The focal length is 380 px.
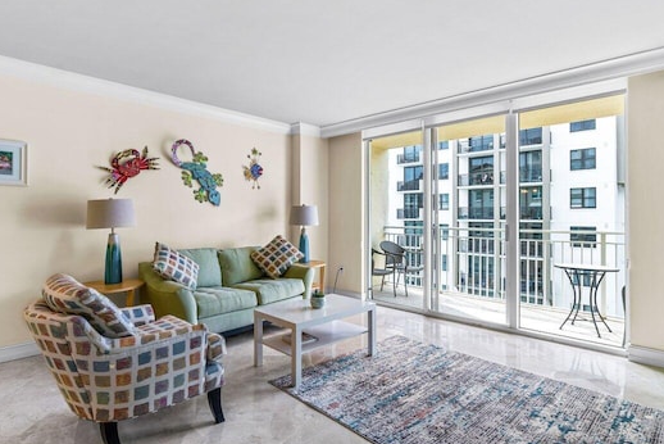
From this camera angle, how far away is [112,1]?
225cm

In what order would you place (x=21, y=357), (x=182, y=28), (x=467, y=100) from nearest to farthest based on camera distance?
(x=182, y=28)
(x=21, y=357)
(x=467, y=100)

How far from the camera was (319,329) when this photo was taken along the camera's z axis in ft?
11.0

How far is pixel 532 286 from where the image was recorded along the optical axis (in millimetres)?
4928

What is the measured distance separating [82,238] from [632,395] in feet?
15.0

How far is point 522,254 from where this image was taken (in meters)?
4.85

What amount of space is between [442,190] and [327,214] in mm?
1822

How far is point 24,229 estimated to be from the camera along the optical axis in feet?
10.6

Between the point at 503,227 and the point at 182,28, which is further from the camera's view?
the point at 503,227

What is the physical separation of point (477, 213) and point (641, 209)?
1775 mm

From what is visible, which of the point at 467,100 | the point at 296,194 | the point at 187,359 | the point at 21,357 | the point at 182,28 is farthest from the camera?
the point at 296,194

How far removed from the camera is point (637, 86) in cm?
325

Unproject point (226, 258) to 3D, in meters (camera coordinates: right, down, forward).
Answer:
(-1.19, 0.41, 4.29)

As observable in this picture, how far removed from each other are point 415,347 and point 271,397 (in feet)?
4.95

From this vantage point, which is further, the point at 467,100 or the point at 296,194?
the point at 296,194

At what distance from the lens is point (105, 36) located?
270cm

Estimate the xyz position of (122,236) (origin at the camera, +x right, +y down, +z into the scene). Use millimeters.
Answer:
(-2108, 147, 3806)

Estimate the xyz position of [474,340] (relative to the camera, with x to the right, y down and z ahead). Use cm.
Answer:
(139, 116, 379)

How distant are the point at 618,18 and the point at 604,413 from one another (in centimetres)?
250

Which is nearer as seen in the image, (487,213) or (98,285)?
(98,285)

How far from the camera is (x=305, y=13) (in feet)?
7.90

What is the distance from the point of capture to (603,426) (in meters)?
2.27

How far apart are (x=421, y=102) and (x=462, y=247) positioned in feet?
6.86
